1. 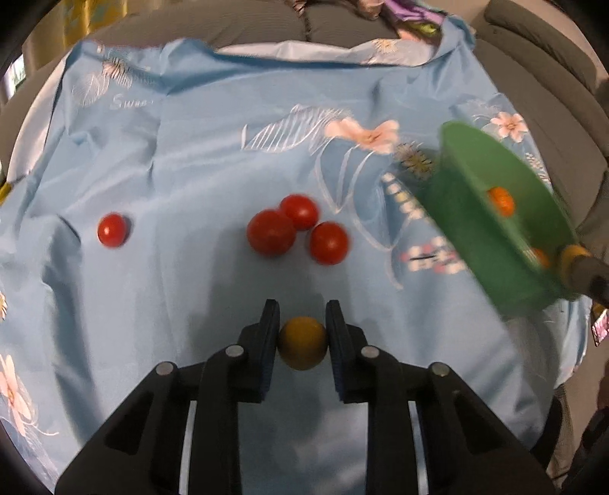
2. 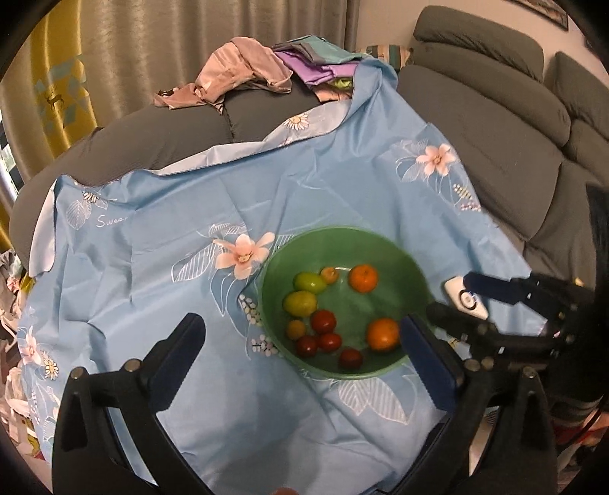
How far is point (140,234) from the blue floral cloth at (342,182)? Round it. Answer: The distance is about 19 inches.
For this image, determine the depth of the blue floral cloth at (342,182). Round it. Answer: Approximately 21 inches.
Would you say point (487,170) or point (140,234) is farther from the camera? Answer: Point (487,170) is deeper.
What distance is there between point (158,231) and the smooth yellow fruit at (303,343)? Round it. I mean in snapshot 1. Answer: Estimated: 6 inches.
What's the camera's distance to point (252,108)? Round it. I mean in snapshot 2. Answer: The camera is 21 inches from point (252,108).
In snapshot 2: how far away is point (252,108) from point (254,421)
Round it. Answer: ~26 inches
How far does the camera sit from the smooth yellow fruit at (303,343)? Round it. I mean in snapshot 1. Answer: Maybe 4 inches.
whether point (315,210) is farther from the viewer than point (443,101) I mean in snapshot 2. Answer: No.
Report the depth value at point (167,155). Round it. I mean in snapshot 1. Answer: I'd estimate 6 inches.
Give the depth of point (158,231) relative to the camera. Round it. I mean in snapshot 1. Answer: Approximately 6 inches.
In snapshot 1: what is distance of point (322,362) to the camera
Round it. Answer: 5 inches from the camera.
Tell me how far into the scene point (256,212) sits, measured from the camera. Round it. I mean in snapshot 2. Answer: Looks like 18 inches.
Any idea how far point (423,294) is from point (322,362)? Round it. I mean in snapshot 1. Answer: 3 inches or so.
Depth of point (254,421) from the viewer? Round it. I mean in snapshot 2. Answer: I'd estimate 9 inches.
